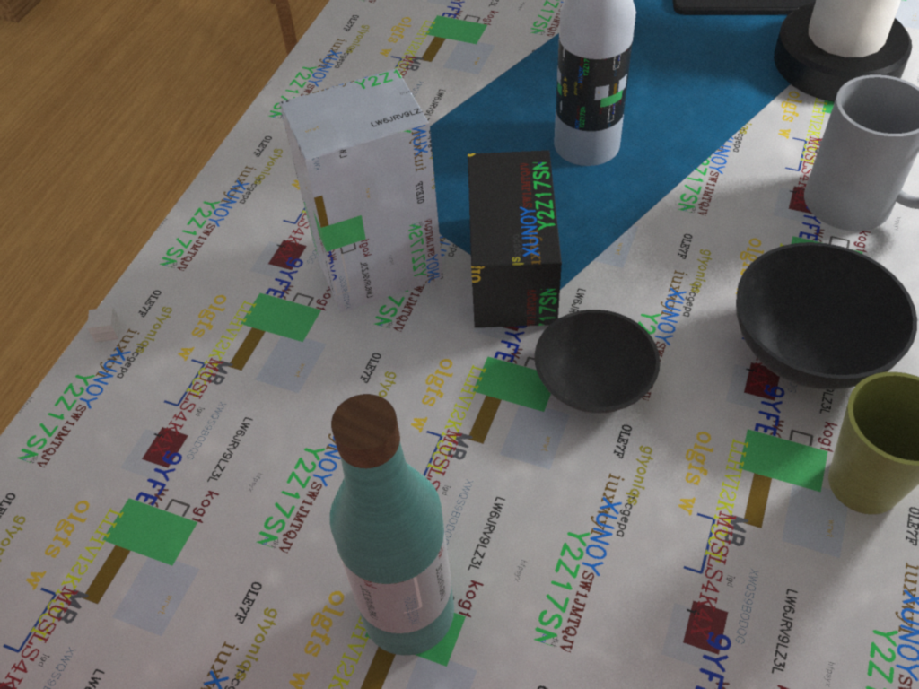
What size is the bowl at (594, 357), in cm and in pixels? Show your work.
Physical size ~ 8.6 cm
Edges: (557, 320), (637, 400)
Size in pixels = sqrt((637 - 557)**2 + (400 - 320)**2) = 113 px
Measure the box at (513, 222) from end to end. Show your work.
Physical size ~ 14.0 cm
Edges: (511, 151), (518, 326)
Size in pixels = sqrt((518 - 511)**2 + (326 - 151)**2) = 175 px
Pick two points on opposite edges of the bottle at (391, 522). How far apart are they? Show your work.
Physical size ~ 5.8 cm
Edges: (335, 542), (441, 506)
Size in pixels = sqrt((441 - 335)**2 + (542 - 506)**2) = 112 px
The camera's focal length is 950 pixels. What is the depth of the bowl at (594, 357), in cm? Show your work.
Distance from the camera = focal length * physical size / size in pixels = 950 * 8.6 / 113 = 72.3 cm
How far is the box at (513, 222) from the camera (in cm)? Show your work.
Distance from the camera = focal length * physical size / size in pixels = 950 * 14.0 / 175 = 76.0 cm
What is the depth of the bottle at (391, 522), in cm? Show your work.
Distance from the camera = focal length * physical size / size in pixels = 950 * 5.8 / 112 = 49.2 cm
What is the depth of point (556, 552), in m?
0.64
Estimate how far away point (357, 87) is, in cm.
68.0
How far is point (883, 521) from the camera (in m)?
0.64
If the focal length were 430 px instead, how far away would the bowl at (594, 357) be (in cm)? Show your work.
Distance from the camera = focal length * physical size / size in pixels = 430 * 8.6 / 113 = 32.7 cm
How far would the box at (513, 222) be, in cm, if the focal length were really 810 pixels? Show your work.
Distance from the camera = focal length * physical size / size in pixels = 810 * 14.0 / 175 = 64.8 cm
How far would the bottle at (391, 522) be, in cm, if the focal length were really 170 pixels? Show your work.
Distance from the camera = focal length * physical size / size in pixels = 170 * 5.8 / 112 = 8.8 cm
